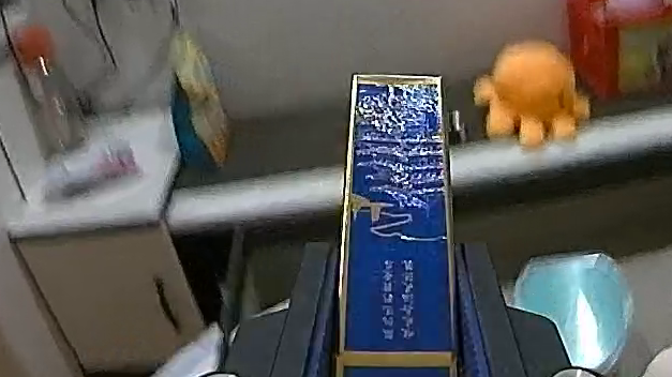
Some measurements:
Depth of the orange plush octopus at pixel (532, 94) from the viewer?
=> 1.07 metres from the camera.
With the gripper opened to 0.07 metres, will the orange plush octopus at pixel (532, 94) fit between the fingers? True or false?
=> False
